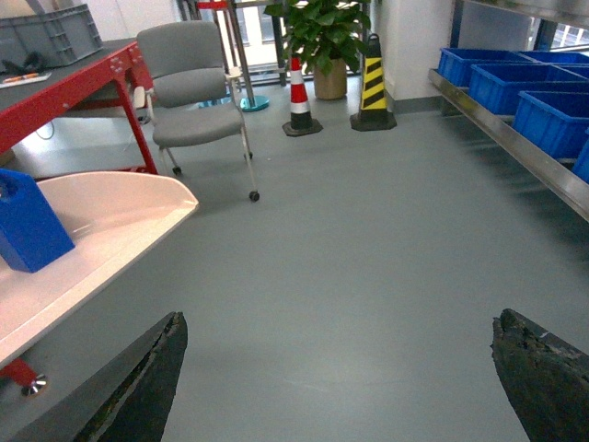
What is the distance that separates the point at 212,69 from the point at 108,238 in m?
1.960

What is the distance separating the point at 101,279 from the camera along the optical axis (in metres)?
0.287

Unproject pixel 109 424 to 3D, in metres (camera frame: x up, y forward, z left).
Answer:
(-0.036, 0.067, 0.035)

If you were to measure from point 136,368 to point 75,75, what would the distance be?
1.854m

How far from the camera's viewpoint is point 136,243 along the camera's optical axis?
31.7cm

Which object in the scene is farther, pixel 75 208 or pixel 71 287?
pixel 75 208

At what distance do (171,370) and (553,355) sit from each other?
86mm

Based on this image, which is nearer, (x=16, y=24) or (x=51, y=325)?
(x=51, y=325)

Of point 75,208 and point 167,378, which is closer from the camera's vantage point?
point 167,378

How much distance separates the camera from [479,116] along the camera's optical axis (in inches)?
79.05

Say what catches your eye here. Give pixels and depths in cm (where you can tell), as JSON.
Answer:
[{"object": "tray", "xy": [101, 222], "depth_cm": 38.5}, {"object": "traffic cone", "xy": [300, 91]}]

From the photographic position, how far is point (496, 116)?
72.51 inches

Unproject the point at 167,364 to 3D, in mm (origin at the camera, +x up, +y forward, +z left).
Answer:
(-32, 87, 32)

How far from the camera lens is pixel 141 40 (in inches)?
75.24

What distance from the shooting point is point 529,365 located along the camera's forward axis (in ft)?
0.270

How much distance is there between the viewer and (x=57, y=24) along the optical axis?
5.508 ft

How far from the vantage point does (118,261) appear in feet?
0.986

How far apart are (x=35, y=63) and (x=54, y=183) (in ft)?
5.730
